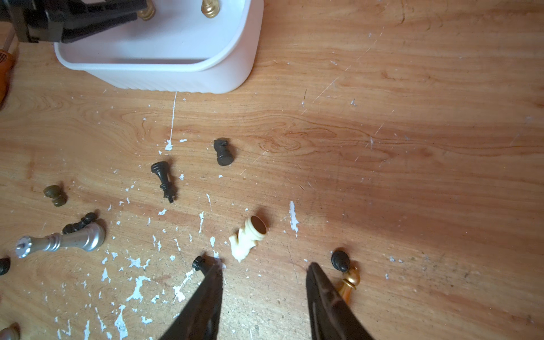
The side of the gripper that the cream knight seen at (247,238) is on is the left.
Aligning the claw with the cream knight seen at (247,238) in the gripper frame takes 1.9 centimetres left and 5.2 centimetres down.
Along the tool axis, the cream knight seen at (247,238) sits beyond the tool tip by 7.2 centimetres.
